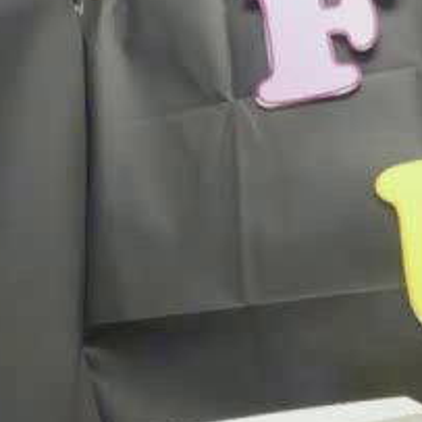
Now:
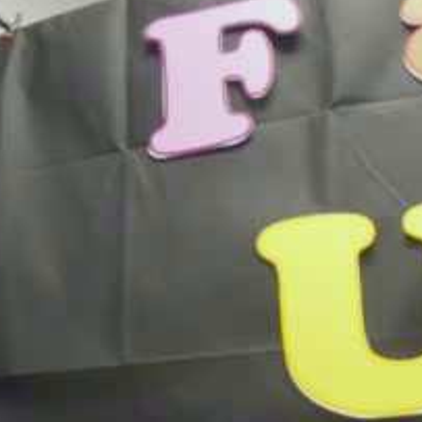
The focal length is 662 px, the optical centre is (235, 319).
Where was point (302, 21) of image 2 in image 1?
out of view
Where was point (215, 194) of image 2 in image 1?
[326, 142]
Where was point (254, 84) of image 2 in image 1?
[359, 37]
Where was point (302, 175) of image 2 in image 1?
[413, 123]
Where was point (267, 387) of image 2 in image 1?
[390, 324]
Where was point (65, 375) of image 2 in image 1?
[182, 320]
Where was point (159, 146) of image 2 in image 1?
[267, 96]
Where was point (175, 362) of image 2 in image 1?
[298, 304]
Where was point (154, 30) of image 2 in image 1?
out of view
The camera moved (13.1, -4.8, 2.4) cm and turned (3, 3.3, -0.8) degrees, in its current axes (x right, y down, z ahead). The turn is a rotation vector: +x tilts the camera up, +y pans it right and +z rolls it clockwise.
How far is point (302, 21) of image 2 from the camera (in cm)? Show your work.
Same point in image 1: out of view, so can't triangulate
Depth ≈ 108.3 cm
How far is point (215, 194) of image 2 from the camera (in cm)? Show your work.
Same point in image 1: (326, 142)
Lens distortion: too large to triangulate
Depth ≈ 105.9 cm
